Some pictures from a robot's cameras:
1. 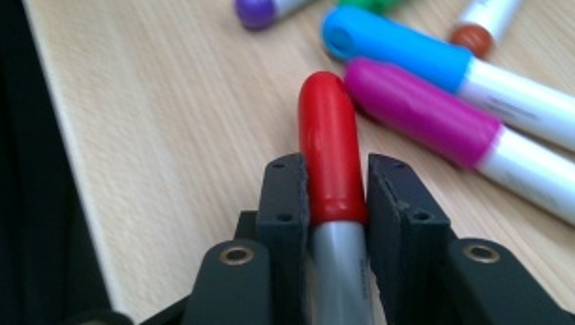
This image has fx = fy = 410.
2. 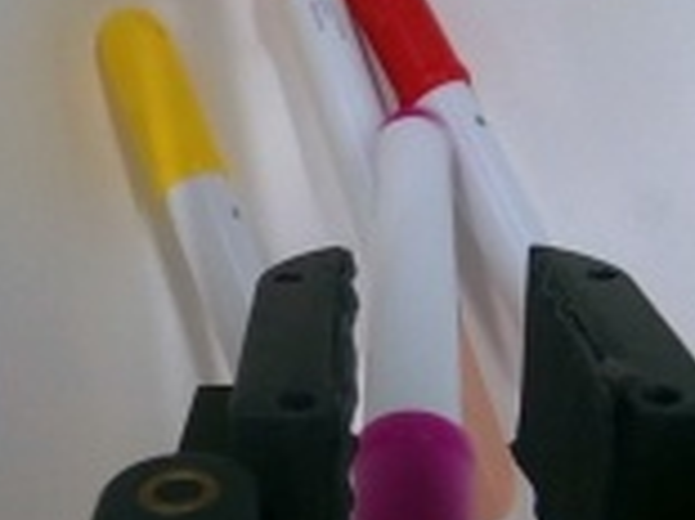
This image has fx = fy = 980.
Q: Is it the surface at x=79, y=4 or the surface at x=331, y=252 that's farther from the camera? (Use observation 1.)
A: surface at x=79, y=4
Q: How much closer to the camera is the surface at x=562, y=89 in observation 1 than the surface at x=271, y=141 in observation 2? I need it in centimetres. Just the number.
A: 8.8
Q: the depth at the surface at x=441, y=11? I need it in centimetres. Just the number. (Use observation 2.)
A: 23.7
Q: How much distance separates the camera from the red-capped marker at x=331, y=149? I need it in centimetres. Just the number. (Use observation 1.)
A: 9.3
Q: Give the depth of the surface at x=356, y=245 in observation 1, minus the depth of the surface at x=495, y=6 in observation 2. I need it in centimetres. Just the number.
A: -15.4
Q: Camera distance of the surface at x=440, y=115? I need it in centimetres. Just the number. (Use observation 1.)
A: 11.7
